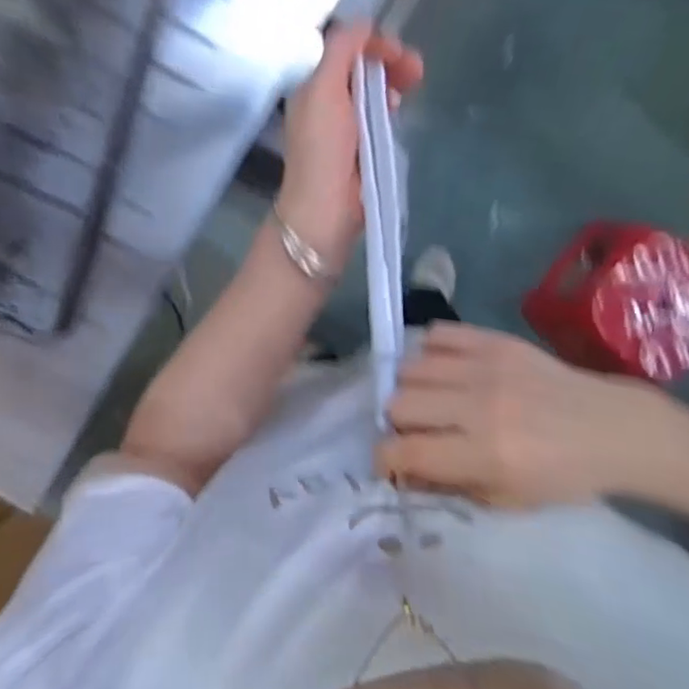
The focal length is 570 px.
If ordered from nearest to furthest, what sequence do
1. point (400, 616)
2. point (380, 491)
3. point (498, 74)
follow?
point (400, 616), point (380, 491), point (498, 74)

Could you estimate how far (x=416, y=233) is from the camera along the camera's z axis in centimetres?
151.7

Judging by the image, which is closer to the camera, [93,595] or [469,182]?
[93,595]

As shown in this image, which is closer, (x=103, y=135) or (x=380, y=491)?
(x=380, y=491)

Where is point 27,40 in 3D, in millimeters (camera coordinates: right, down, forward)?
(-203, -194, 368)

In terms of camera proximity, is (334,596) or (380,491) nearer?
(334,596)

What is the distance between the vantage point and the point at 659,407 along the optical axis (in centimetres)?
28.5

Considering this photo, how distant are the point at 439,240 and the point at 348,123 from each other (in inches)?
47.35

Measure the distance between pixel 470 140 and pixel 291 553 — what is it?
130.8cm

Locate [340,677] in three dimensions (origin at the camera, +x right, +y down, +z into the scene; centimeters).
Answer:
(-0.1, 12.0, 20.8)

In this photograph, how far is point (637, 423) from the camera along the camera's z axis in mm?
284

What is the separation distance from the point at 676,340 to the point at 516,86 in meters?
0.65

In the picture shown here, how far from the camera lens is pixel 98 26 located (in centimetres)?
36.9

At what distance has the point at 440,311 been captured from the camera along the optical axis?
131.2 centimetres

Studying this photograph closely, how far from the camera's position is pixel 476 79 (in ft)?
4.36

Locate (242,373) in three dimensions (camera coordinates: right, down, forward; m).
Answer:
(-0.065, 0.018, 0.363)

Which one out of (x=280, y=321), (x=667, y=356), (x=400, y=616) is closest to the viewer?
(x=400, y=616)

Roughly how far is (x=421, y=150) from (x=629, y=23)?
50.4 centimetres

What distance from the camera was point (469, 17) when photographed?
50.93 inches

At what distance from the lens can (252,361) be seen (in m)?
0.36

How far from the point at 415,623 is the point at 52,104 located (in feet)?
1.24

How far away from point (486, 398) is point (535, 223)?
1184mm

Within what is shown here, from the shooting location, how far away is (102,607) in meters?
0.25
